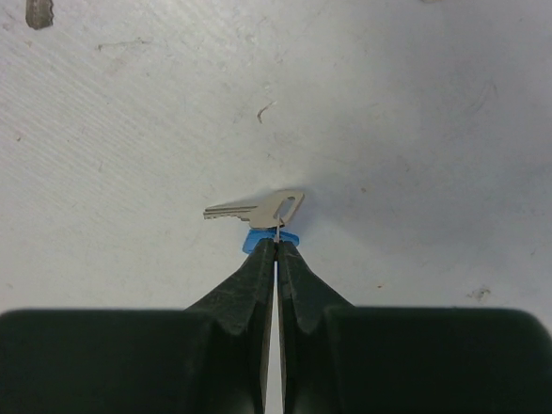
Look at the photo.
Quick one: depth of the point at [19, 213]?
That's 205 mm.
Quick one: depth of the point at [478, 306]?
That's 198 mm.
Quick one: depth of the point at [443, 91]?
That's 130 mm.
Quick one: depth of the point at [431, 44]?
That's 120 mm.
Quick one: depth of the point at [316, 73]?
That's 133 mm.
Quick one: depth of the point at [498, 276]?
That's 182 mm.
